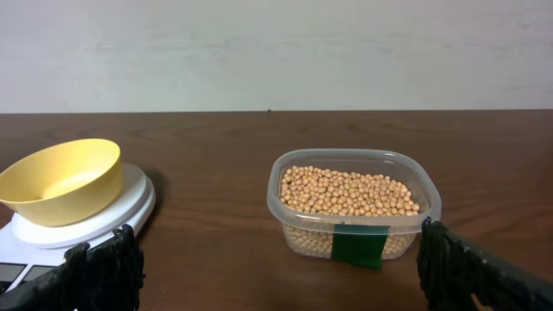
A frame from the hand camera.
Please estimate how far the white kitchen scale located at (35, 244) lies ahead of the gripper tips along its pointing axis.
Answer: 14.8 cm.
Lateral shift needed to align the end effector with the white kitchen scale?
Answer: Left: 24.6 cm.
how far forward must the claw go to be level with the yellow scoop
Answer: 22.4 cm.
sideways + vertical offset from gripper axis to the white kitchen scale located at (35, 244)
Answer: Left: 24.6 cm; down: 13.3 cm.
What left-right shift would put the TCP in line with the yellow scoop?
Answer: Left: 26.2 cm.
